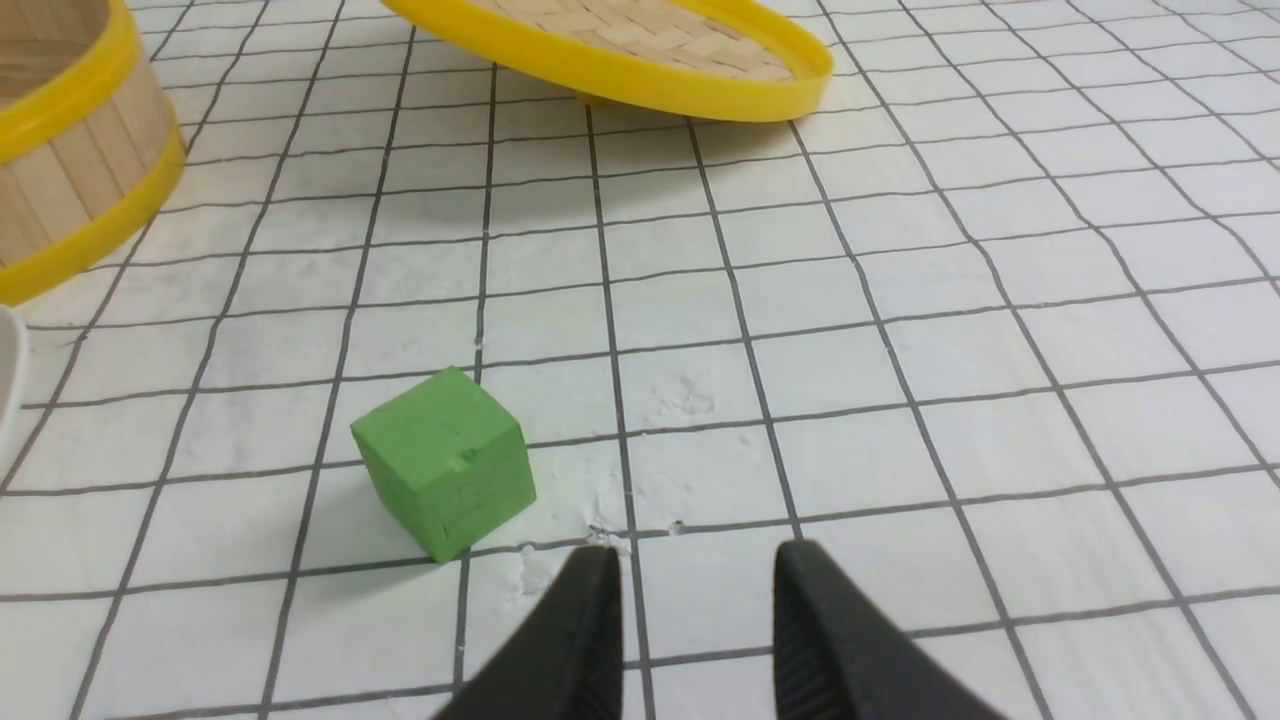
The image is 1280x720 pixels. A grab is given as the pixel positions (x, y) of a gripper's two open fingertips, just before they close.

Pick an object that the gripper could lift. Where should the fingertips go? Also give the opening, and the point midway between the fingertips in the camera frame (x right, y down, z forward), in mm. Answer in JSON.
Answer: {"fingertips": [[365, 541], [530, 433]], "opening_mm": 57, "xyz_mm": [-60, 31, 265]}

